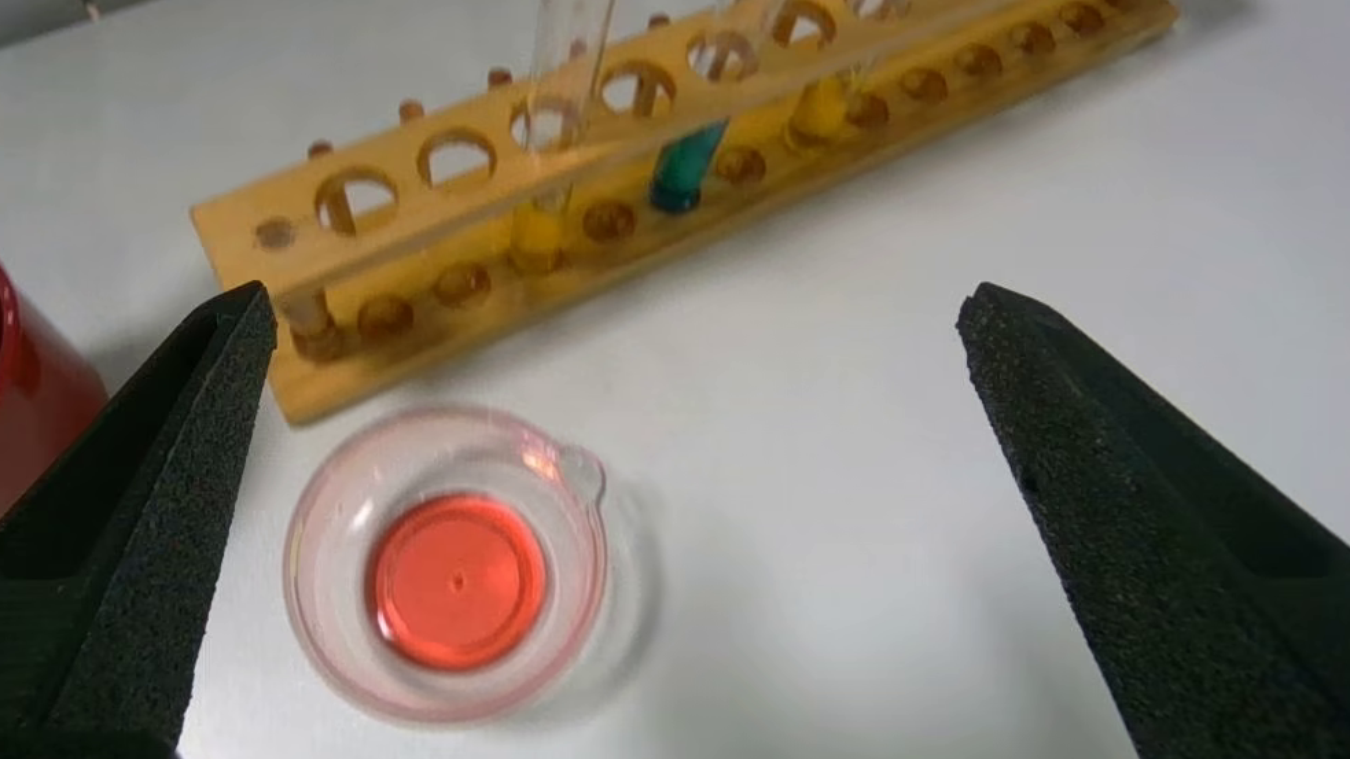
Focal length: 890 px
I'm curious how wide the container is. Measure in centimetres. 10.2 centimetres
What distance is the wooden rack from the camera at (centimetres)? 26.9 centimetres
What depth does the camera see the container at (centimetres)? 28.5 centimetres
